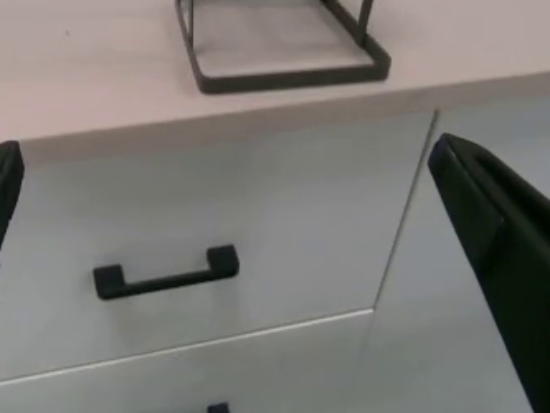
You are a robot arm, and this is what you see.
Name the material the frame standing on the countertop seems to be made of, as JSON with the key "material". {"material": "metal"}
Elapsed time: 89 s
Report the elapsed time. The elapsed time is 89 s.
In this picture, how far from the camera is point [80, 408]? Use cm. 45.3
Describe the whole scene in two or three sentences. The view looks down at a pale countertop above light-coloured drawers with dark handles. A dark open frame stands on the countertop, only its lower part in view. Black gripper fingers show at the left and right edges.
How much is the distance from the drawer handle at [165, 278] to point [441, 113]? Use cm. 21.0
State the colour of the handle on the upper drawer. The handle on the upper drawer is black.
